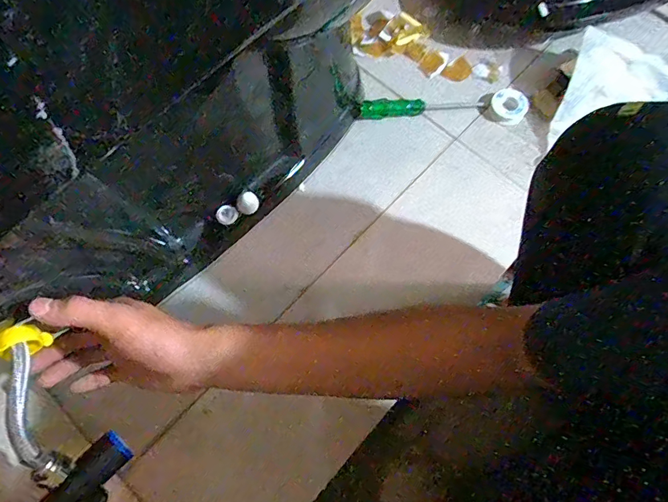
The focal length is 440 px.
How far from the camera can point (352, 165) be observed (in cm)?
61.2

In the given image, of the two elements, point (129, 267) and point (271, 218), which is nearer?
point (129, 267)

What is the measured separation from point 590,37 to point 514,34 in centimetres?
10.8

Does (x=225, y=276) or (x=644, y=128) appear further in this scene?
(x=225, y=276)

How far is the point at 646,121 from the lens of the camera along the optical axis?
0.965ft

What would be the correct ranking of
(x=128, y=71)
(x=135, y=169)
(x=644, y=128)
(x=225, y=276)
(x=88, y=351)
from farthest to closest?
(x=225, y=276), (x=135, y=169), (x=128, y=71), (x=88, y=351), (x=644, y=128)

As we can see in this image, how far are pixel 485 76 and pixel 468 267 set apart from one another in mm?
304

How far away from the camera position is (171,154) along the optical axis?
481mm

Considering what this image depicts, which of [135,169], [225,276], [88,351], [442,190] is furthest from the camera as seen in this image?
[442,190]

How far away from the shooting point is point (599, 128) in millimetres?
316

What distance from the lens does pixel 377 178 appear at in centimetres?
62.2

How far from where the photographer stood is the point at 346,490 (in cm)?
43.8

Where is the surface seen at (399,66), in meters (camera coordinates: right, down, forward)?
(0.099, -0.279, 0.664)

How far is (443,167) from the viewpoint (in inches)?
24.04

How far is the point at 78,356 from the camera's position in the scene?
1.214 feet

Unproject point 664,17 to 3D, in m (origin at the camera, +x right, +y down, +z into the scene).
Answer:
(0.538, -0.379, 0.714)

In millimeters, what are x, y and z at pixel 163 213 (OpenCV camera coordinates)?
(-194, -43, 499)

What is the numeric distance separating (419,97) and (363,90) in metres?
0.083

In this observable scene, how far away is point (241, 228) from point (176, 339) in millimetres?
242

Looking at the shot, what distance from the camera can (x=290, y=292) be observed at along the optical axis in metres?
0.553

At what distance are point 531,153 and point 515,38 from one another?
0.673ft

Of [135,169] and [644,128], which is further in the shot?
[135,169]

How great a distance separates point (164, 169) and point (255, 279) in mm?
168
